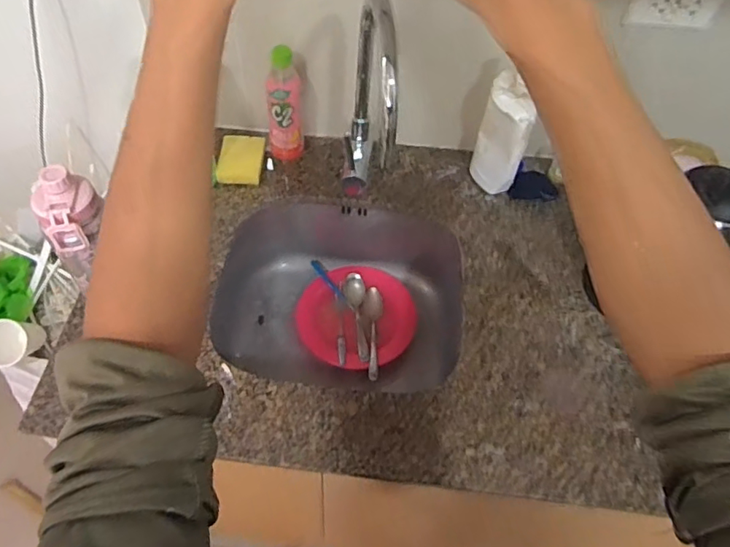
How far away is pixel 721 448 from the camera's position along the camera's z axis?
29.7 cm

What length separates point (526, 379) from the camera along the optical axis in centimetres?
78.3

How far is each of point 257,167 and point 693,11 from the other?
70.1 centimetres

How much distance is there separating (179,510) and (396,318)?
0.788 meters

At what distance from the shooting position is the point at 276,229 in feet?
3.539

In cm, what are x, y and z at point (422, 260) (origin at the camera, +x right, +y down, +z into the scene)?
(10.9, -2.7, 105.8)

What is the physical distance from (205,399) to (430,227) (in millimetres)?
674

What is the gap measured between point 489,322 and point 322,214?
16.61 inches

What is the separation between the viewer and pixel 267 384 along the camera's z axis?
757 millimetres

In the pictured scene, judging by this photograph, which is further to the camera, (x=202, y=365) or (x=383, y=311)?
(x=383, y=311)

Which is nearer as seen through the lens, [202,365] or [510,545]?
[202,365]

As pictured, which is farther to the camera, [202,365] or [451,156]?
[451,156]

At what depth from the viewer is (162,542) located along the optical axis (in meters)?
0.266

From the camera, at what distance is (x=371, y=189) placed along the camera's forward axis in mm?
984

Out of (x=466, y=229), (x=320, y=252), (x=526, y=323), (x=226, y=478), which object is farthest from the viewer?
(x=226, y=478)

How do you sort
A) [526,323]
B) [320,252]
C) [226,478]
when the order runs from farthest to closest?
[226,478], [320,252], [526,323]

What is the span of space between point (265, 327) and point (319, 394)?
335 millimetres

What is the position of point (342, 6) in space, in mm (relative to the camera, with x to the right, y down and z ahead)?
(-36, -414, 831)

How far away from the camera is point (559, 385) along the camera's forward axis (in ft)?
2.551

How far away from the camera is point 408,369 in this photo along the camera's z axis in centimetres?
102.2

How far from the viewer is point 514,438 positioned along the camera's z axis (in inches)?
29.13

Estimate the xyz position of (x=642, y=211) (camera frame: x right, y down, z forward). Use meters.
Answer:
(0.159, -0.036, 0.322)

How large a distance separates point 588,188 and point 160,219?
0.252 m
